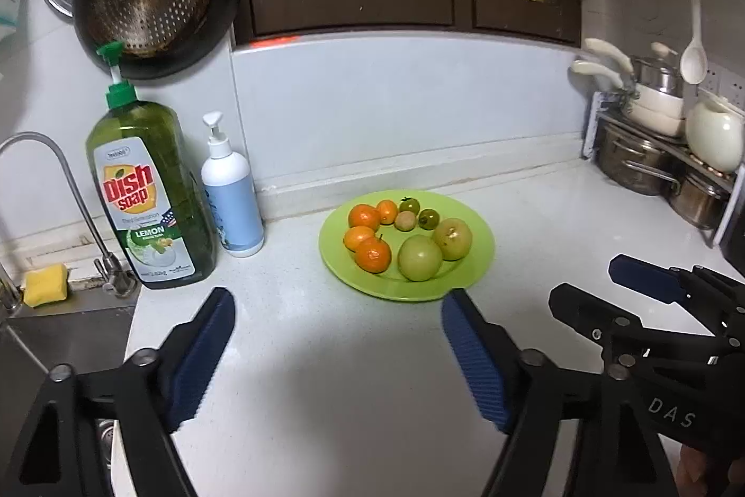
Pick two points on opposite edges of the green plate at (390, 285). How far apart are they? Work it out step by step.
True size ≈ 21.7 cm
Edge pixels: (318, 237), (494, 252)
Size in the image = √((494 - 318)² + (252 - 237)²) = 177 px
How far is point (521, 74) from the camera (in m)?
0.484
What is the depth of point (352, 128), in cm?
46.2
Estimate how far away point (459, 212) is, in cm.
43.4
